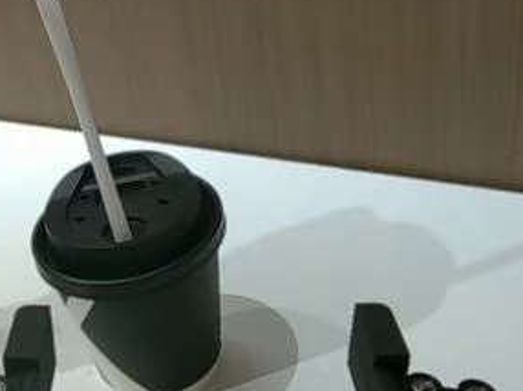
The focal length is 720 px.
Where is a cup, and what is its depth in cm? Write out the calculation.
Location: (139, 296)
Endpoints: (44, 278), (218, 278)
Size in pixels = 218 - 44 = 174 px
True size ≈ 7.8 cm
Distance from the camera = focal length * true size / size in pixels = 720 * 7.8 / 174 = 32.3 cm
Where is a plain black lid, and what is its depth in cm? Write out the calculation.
Location: (172, 205)
Endpoints: (33, 244), (211, 188)
Size in pixels = sqrt((211 - 33)^2 + (244 - 188)^2) = 187 px
True size ≈ 8.5 cm
Distance from the camera = focal length * true size / size in pixels = 720 * 8.5 / 187 = 32.7 cm
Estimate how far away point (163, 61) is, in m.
0.541
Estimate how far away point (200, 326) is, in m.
0.335
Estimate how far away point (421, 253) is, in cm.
42.1
